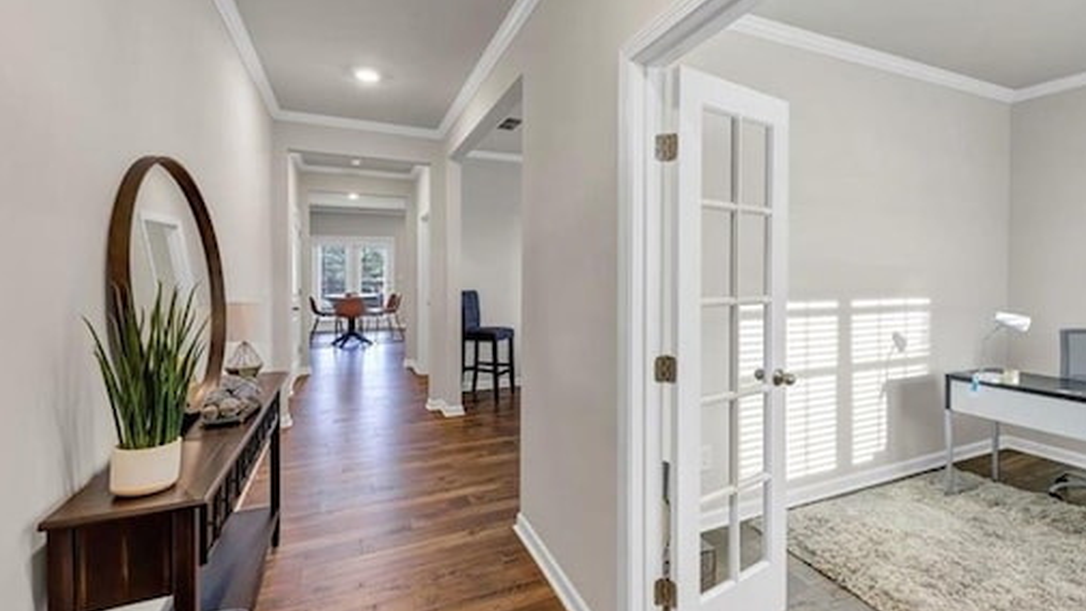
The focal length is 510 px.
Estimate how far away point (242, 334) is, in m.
2.305
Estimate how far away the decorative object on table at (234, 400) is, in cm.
183.0
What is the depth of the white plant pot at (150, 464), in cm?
117.3
